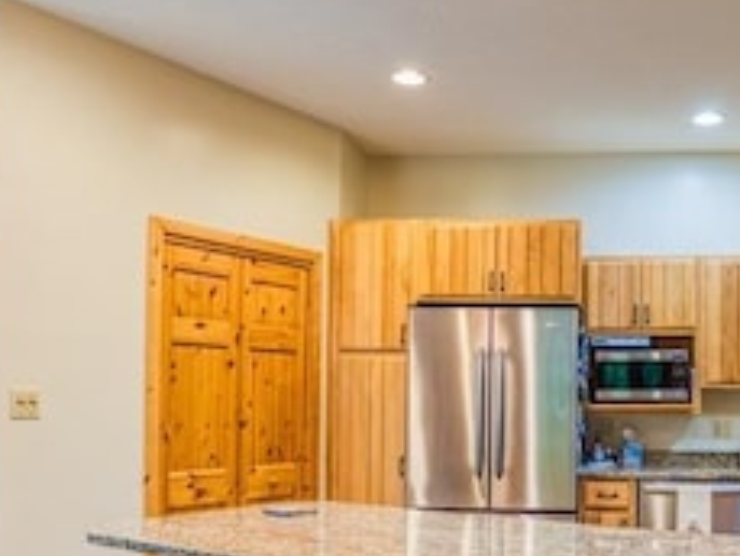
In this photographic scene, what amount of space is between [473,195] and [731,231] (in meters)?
1.62

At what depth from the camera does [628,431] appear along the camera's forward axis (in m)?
5.01

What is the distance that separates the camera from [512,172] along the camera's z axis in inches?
216

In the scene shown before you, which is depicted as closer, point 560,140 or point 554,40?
point 554,40

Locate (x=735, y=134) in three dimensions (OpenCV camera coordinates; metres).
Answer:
(2.06, -0.81, 4.69)

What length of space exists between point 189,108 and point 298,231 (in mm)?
848

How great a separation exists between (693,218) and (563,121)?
1.11 metres

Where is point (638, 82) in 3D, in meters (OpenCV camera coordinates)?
(1.27, -0.90, 4.01)

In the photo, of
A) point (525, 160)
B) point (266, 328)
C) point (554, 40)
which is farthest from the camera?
point (525, 160)

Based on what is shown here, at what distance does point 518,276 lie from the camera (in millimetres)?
4704

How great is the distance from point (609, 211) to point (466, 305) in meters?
1.30

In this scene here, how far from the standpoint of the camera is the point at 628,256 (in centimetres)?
499

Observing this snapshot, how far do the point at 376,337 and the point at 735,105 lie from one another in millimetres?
2239

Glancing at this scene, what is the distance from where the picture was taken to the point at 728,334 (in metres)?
4.62

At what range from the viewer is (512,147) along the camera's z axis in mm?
5333

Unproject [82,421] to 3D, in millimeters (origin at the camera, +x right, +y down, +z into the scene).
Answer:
(-1127, 616, 3844)

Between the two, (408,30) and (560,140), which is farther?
(560,140)

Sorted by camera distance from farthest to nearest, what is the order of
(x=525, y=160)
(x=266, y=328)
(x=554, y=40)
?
1. (x=525, y=160)
2. (x=266, y=328)
3. (x=554, y=40)

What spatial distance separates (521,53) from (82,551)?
9.05 feet

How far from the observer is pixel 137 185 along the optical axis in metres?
4.13

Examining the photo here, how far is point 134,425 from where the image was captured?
3996 mm

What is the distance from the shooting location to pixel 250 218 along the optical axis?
4629 millimetres
